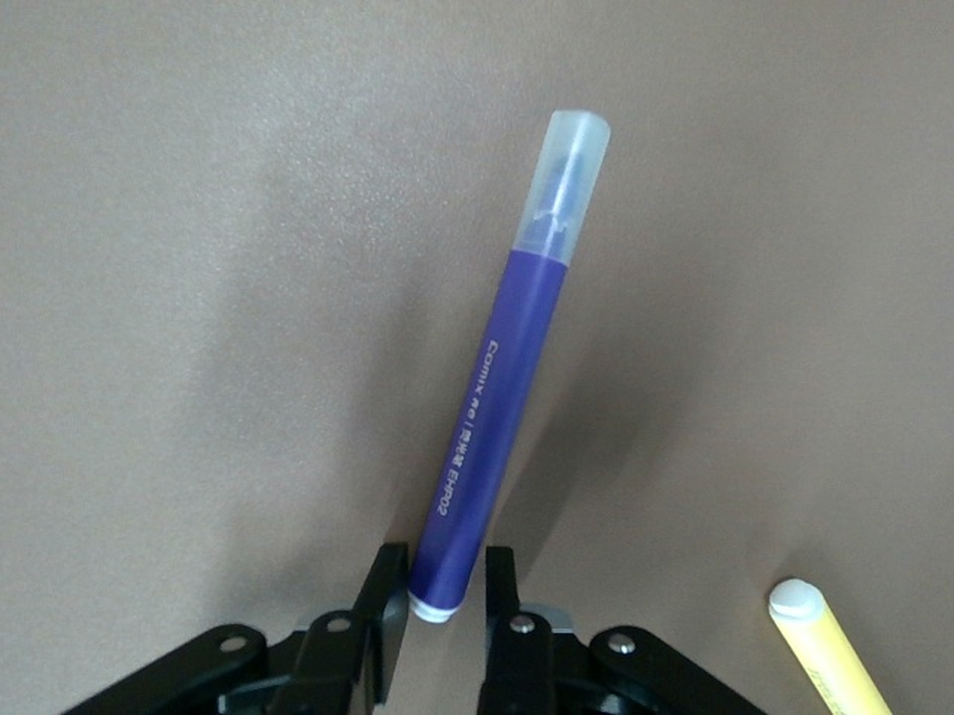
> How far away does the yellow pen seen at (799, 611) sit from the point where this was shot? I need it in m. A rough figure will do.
0.16
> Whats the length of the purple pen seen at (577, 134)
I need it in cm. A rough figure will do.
13
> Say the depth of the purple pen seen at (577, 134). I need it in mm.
136
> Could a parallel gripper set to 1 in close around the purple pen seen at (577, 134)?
Yes
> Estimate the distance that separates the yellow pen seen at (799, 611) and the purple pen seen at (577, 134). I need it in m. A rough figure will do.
0.15
